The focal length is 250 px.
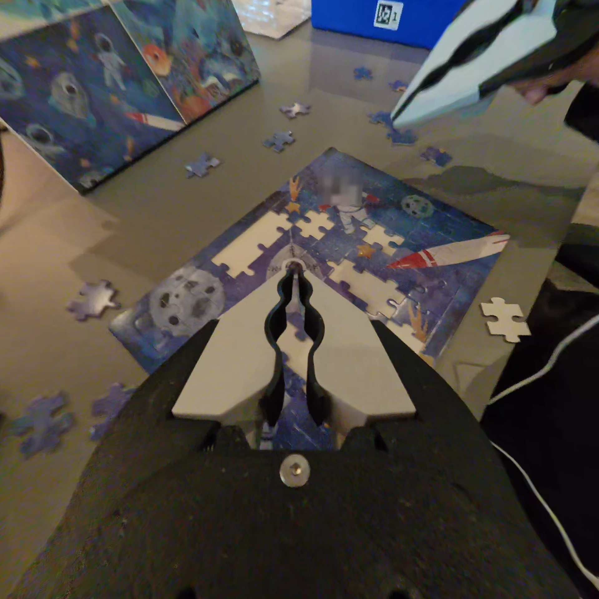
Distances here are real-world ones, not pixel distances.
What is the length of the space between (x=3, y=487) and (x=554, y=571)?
0.850 ft

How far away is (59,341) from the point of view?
0.194 meters

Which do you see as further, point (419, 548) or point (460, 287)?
point (460, 287)

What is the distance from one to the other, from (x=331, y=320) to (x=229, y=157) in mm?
282

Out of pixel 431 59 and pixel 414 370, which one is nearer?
pixel 414 370

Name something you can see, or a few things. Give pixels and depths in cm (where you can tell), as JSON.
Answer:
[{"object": "picture box", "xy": [97, 81], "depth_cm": 25.1}, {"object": "white cable", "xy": [538, 376]}, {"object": "space jigsaw puzzle", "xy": [181, 298], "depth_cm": 21.2}, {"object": "blue bin", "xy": [372, 19], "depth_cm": 41.9}]

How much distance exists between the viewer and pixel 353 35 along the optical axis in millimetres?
446

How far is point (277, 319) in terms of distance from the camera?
0.102 meters

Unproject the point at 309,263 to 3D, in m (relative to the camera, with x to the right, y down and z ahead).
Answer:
(0.009, -0.033, 0.229)

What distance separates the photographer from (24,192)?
26.7 cm

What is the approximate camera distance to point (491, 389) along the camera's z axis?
0.181 meters

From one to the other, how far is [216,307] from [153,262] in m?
0.078

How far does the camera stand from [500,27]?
174 millimetres

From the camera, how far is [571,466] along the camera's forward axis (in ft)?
0.464

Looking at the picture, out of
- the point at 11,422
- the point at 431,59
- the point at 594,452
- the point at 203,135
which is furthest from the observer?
the point at 203,135

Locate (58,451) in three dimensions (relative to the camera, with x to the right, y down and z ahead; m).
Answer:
(-0.156, 0.098, 0.162)

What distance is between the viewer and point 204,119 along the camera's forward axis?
33.0cm

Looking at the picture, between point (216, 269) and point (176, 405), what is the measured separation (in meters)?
0.172
